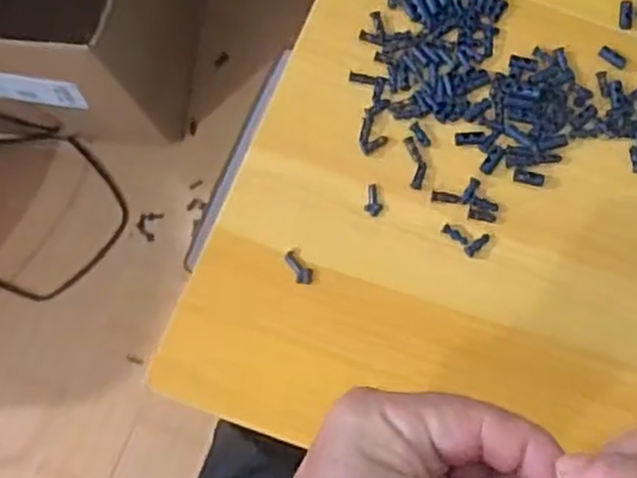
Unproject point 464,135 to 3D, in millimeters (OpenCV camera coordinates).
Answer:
(88, -62, 440)

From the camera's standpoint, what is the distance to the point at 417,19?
0.456 meters

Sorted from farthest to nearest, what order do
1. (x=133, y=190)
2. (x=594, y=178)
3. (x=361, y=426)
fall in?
(x=133, y=190)
(x=594, y=178)
(x=361, y=426)

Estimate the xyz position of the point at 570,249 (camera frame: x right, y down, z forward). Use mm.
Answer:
(146, 6, 420)

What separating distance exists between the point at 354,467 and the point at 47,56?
2.405ft

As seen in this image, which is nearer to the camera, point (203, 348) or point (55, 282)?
point (203, 348)

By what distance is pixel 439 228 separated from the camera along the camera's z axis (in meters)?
0.433

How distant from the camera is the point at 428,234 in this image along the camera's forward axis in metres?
0.434

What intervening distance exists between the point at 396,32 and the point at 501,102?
0.079m

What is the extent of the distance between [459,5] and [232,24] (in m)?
0.692

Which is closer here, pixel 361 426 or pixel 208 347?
pixel 361 426

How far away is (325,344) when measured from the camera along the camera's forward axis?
43.4cm

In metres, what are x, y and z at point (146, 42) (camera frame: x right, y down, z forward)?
(-0.184, -0.219, 0.863)

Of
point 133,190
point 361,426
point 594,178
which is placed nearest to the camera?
point 361,426

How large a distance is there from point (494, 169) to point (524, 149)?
0.022 meters

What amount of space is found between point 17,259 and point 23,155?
132 millimetres

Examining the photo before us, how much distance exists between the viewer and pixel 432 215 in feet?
1.427

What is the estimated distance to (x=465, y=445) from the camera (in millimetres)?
261

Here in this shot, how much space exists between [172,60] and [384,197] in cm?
58.4

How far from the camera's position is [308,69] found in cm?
45.9

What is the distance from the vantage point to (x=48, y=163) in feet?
3.395

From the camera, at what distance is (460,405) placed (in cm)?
26.3
